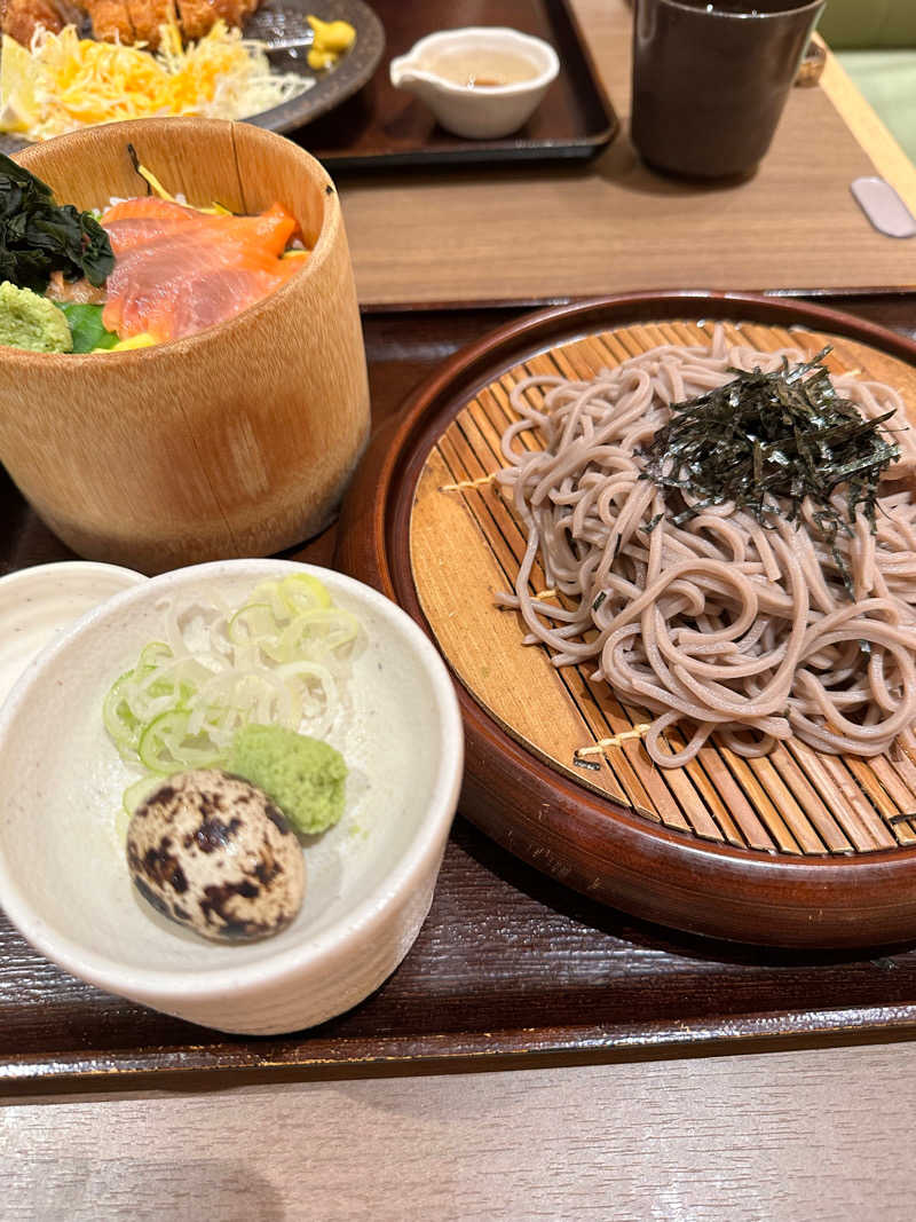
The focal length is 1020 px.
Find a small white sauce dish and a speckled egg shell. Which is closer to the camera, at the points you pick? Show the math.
Small white sauce dish: at (480, 96), depth: about 41.1 cm
Speckled egg shell: at (216, 857), depth: about 18.8 cm
Compare the depths: 18.8 < 41.1
Closer: speckled egg shell
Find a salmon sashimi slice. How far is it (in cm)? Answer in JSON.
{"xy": [189, 267], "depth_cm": 26.5}
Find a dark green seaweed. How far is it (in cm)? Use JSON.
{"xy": [774, 451], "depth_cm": 25.6}
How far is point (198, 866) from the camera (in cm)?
18.8
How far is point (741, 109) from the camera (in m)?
0.398
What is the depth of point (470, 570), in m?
0.271
